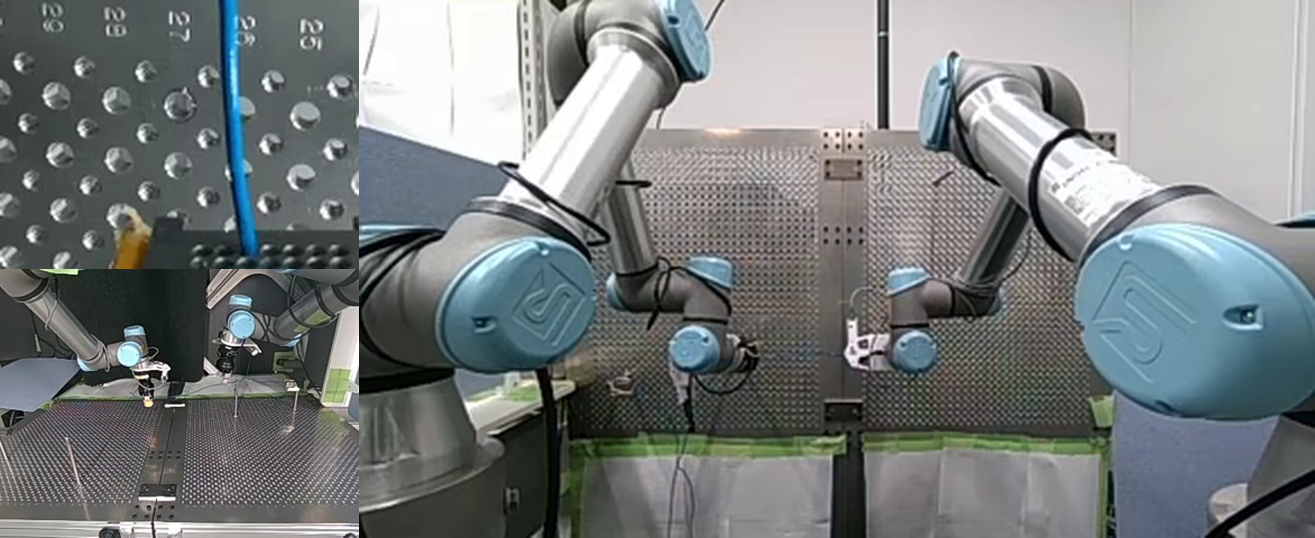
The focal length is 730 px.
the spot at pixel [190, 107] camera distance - 0.23 metres.
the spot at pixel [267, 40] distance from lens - 0.22 metres.
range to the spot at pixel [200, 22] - 0.22 metres.
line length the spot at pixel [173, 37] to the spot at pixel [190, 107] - 0.02 metres.
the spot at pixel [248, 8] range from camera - 0.21 metres.
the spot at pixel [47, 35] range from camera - 0.23 metres.
